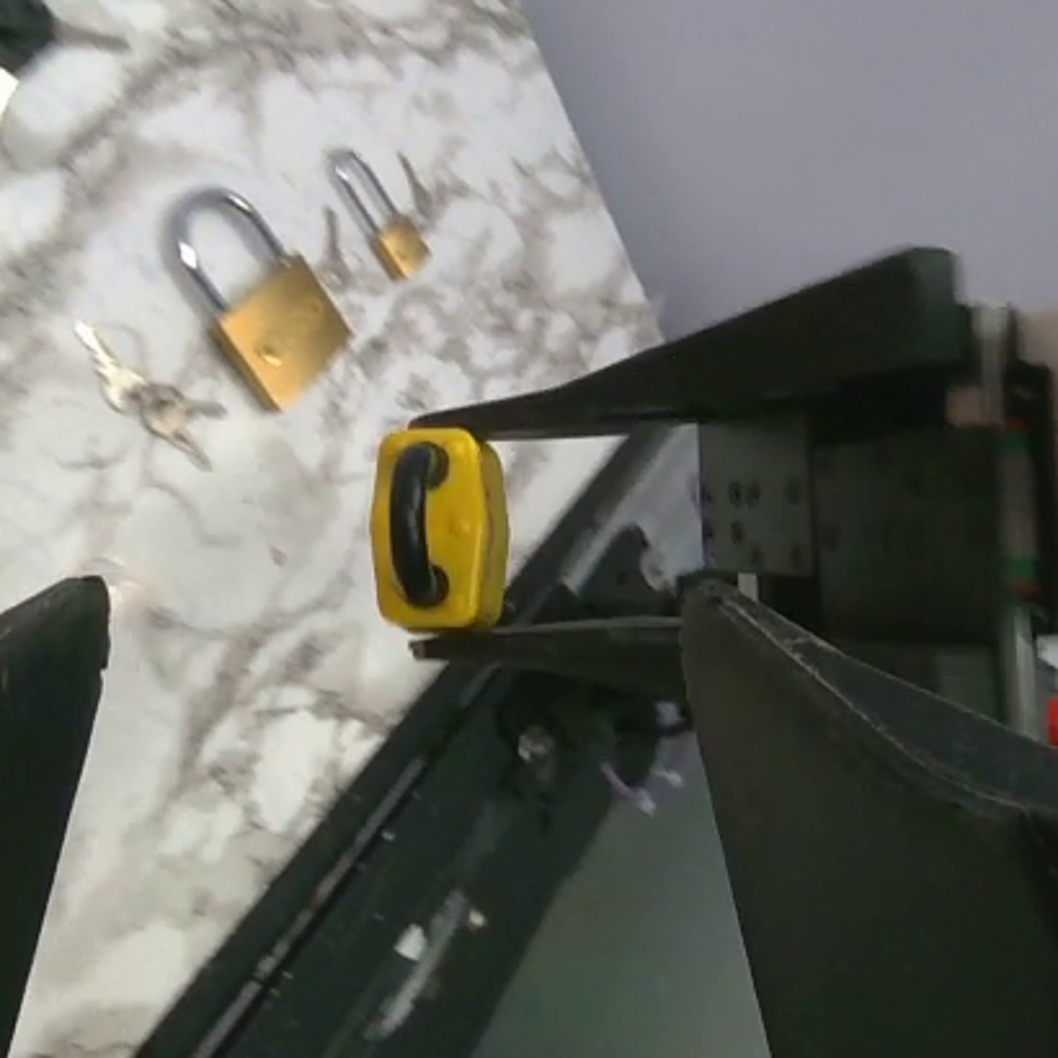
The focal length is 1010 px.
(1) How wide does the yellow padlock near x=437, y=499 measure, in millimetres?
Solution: 31
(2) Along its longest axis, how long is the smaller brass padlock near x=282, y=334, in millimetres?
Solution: 101
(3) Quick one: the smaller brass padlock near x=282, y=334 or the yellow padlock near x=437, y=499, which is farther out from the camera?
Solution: smaller brass padlock
